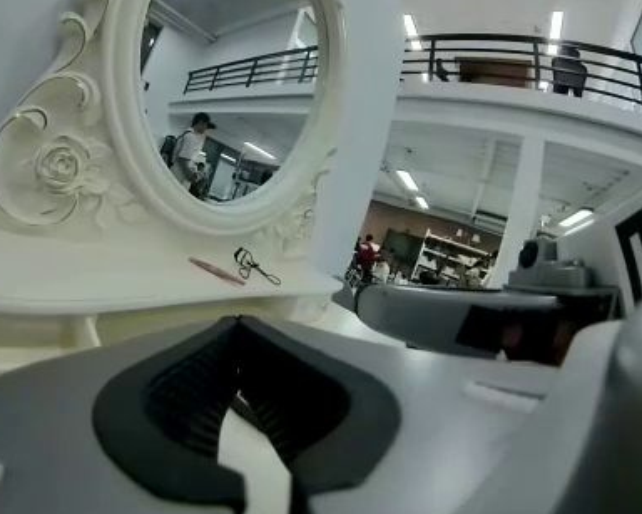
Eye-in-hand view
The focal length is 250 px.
Comparing the surface at (136, 92) and the surface at (296, 280), the smaller distance from the camera belongs to the surface at (136, 92).
Out of the surface at (127, 210) and the surface at (321, 81), closest to the camera is the surface at (127, 210).
From the camera, the surface at (315, 210) is more distant than the surface at (129, 128) by 0.438 m.
The surface at (149, 186) appears at a camera distance of 0.264 m.
The distance from the surface at (296, 280) to the surface at (315, 210) is 0.205 m.
The estimated distance from the surface at (127, 210) to the surface at (129, 128) is 0.113 m.
